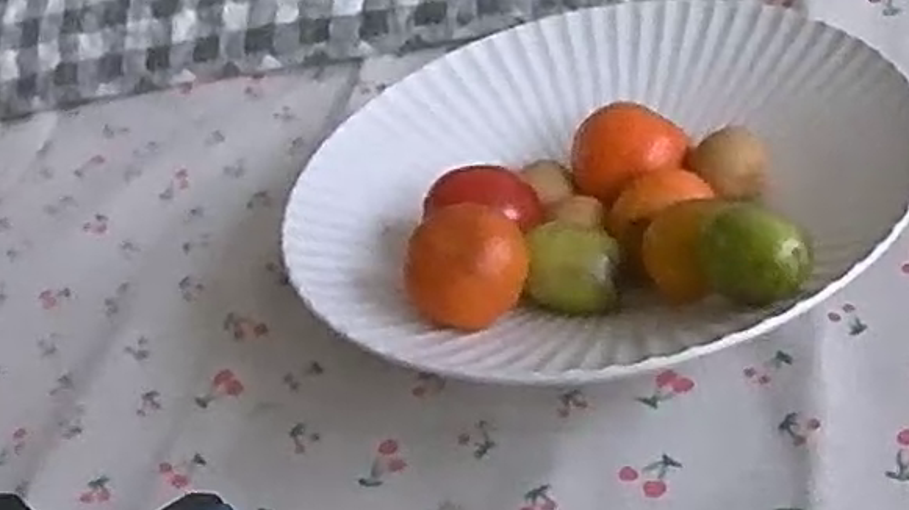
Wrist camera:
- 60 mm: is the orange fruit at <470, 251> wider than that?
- no
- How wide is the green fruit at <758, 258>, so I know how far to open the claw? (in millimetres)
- I'd estimate 33 mm.
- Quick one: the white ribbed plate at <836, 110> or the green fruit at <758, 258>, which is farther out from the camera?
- It would be the white ribbed plate.
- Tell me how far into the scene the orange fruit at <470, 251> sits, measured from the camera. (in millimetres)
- Close to 336 mm.
